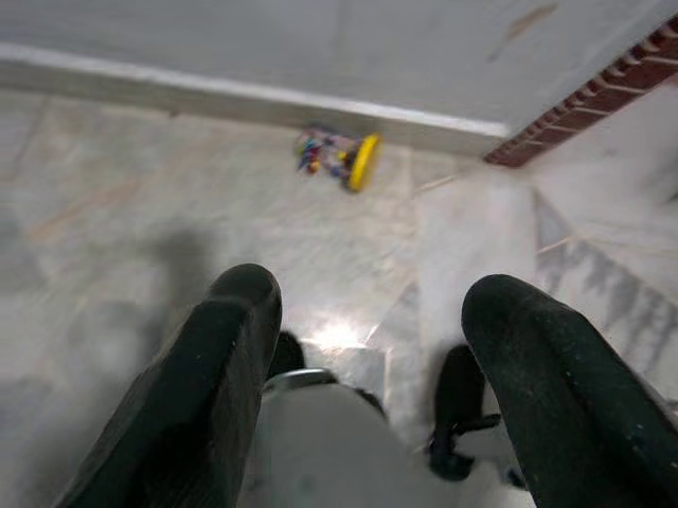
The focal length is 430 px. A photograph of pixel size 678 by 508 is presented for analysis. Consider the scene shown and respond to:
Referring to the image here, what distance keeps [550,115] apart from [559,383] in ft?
1.870

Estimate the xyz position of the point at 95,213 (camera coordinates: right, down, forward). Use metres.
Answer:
(-0.356, -0.058, 0.620)

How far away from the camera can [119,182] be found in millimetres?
629

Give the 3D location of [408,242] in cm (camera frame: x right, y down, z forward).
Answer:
(10.2, -1.6, 67.6)

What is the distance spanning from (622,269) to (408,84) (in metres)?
0.501

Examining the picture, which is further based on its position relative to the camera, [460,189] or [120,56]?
[460,189]

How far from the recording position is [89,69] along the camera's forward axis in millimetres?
565

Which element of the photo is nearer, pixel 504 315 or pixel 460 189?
pixel 504 315

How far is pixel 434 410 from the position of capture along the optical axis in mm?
646

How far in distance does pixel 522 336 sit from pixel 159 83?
2.038 feet

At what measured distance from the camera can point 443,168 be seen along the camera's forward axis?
699 millimetres

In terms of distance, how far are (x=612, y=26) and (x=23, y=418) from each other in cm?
83.6

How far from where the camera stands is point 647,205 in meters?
0.768

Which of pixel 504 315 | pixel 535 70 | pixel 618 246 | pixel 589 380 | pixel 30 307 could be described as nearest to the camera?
pixel 589 380

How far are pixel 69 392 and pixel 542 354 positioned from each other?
68.4 cm

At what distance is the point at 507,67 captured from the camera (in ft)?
1.610

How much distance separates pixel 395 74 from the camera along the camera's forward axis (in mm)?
528

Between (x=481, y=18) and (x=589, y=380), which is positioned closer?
(x=589, y=380)

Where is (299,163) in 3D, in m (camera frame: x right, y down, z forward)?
(-0.067, -0.138, 0.664)

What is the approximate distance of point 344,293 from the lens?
652mm

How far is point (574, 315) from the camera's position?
0.072 meters

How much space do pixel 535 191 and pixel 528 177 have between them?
0.086 feet

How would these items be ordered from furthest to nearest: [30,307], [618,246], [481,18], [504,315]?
1. [618,246]
2. [30,307]
3. [481,18]
4. [504,315]
